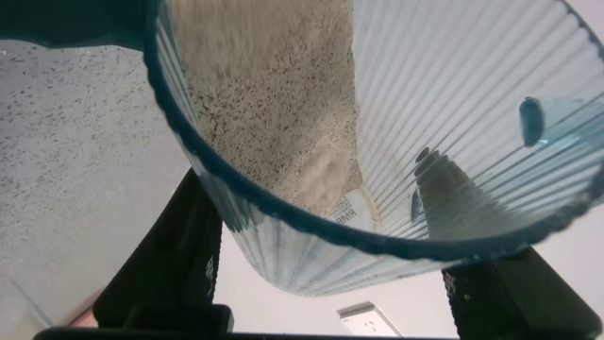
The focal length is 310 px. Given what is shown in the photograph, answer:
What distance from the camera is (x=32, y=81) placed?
0.17m

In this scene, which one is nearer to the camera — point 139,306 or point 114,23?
point 139,306

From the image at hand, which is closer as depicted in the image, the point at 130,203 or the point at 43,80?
the point at 43,80

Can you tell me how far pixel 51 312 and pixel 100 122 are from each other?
654 millimetres

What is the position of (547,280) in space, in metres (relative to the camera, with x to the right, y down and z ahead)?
(0.059, 0.025, 0.072)

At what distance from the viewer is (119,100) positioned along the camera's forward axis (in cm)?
24.9

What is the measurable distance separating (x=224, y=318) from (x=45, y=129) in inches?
8.95

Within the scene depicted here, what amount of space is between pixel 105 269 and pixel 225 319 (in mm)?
829

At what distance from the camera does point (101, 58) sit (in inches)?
7.77

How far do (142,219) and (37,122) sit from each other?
0.46 metres

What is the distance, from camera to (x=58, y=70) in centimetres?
18.1

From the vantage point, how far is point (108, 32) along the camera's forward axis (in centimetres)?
8.4

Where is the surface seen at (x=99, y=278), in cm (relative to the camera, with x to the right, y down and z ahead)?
(-50.4, 26.3, 76.4)

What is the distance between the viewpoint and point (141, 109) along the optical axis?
284mm

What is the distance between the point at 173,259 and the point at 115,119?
9.47 inches

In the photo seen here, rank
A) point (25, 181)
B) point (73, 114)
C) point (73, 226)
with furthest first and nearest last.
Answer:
point (73, 226)
point (25, 181)
point (73, 114)

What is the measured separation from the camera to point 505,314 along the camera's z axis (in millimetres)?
72

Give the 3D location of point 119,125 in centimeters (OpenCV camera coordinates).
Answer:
(-16.5, -4.4, 27.8)

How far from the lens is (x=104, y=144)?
0.28 m

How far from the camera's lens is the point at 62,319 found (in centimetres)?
83.8

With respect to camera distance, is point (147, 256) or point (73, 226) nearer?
point (147, 256)

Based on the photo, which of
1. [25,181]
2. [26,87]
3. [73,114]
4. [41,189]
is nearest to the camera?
[26,87]

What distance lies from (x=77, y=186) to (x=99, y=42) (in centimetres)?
29.1
